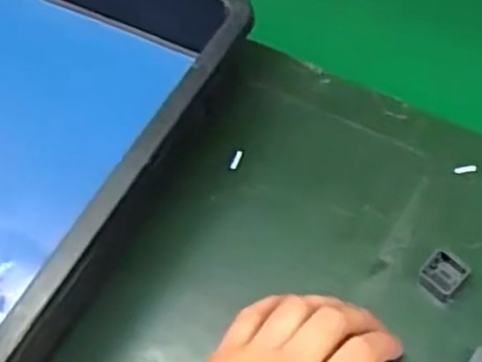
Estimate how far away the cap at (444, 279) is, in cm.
45.2
